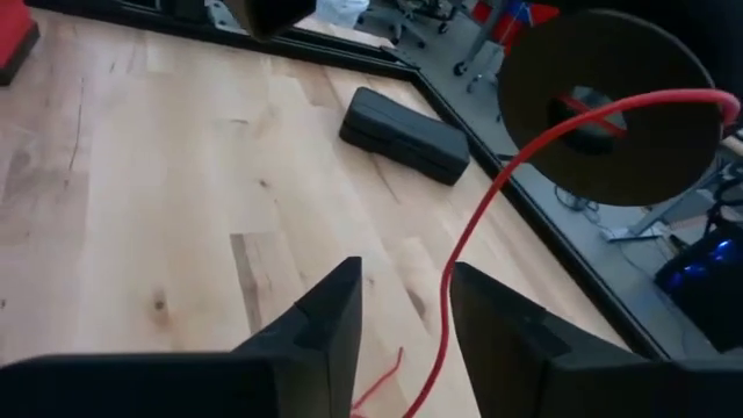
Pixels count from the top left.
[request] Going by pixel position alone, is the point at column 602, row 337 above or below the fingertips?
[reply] below
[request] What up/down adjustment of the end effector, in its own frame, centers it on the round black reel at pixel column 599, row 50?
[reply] up by 61 mm
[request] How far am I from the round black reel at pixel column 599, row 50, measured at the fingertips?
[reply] ~80 mm
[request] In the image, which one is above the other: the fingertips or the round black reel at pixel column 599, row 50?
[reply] the round black reel at pixel column 599, row 50
